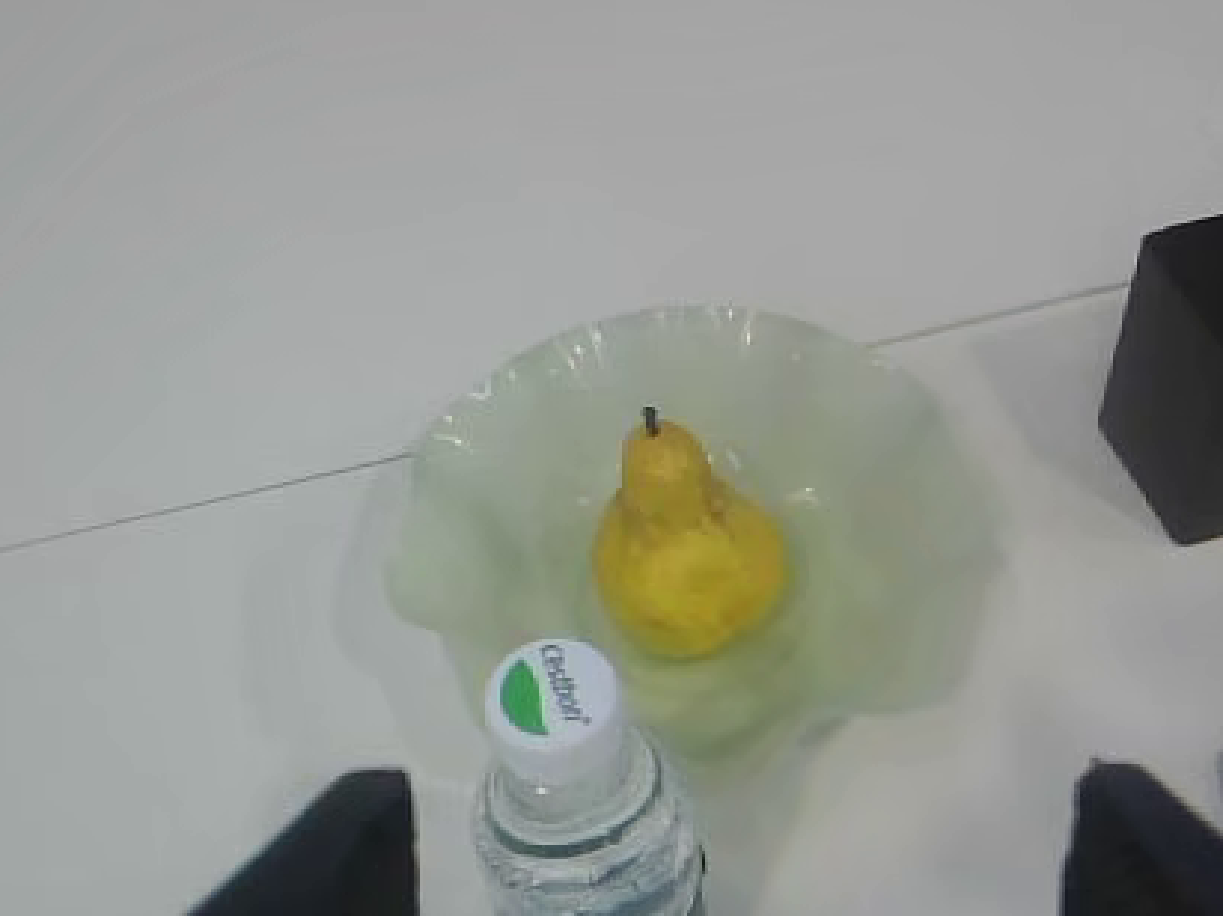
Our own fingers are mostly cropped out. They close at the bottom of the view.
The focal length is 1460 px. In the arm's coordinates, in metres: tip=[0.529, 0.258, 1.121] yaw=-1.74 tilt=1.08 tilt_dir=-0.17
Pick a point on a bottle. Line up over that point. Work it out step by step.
Bottle: at (581, 819)
Where the gripper would land: below the image
Error right in the image ≈ -0.036 m
Error up in the image ≈ 0.114 m
Image right, in the arm's axes = (cos(yaw), sin(yaw)) = (cos(-1.74), sin(-1.74)) = (-0.168, -0.986)
Image up, in the arm's axes = (-sin(yaw), cos(yaw)) = (0.986, -0.168)
Move = error right · image right + error up · image up = -0.036 · (-0.168, -0.986) + 0.114 · (0.986, -0.168) = (0.118, 0.016) m
Goal = tip + move = (0.529, 0.258) + (0.118, 0.016) = (0.647, 0.274) m
Length of the move = √(0.118² + 0.016²) = 0.119 m
Lined up already (within 0.02 m)? 0.119 ≥ 0.02, so no
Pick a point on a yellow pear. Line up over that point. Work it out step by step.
Yellow pear: at (688, 551)
Where the gripper would land: below the image
Error right in the image ≈ -0.014 m
Error up in the image ≈ 0.261 m
Image right, in the arm's axes = (cos(yaw), sin(yaw)) = (cos(-1.74), sin(-1.74)) = (-0.168, -0.986)
Image up, in the arm's axes = (-sin(yaw), cos(yaw)) = (0.986, -0.168)
Move = error right · image right + error up · image up = -0.014 · (-0.168, -0.986) + 0.261 · (0.986, -0.168) = (0.260, -0.030) m
Goal = tip + move = (0.529, 0.258) + (0.260, -0.030) = (0.789, 0.228) m
Length of the move = √(0.260² + (-0.030)²) = 0.262 m
Lined up already (within 0.02 m)? 0.262 ≥ 0.02, so no
